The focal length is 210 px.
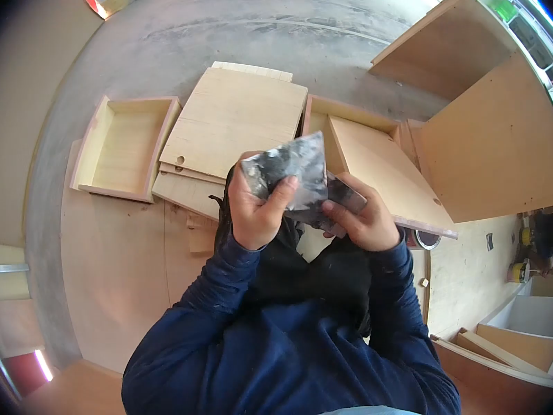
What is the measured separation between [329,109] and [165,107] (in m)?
0.670

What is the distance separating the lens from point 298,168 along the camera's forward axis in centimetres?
25.7

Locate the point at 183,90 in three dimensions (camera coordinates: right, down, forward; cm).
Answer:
(-48.0, -59.8, 90.6)

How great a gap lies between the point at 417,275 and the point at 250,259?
90.5cm

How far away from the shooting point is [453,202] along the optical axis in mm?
776

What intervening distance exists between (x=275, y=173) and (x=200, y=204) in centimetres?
53.8

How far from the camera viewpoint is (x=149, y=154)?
2.314ft

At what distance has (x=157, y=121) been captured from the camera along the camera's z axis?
707 mm

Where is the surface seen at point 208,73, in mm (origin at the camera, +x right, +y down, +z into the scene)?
(-300, -583, 763)

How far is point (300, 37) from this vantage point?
3.134ft

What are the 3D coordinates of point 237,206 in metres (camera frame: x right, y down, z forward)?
(-0.050, -0.001, 0.268)

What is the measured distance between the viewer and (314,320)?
0.984 feet

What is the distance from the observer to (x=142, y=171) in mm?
708

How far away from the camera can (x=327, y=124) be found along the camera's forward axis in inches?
30.08

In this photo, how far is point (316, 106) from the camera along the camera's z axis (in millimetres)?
789
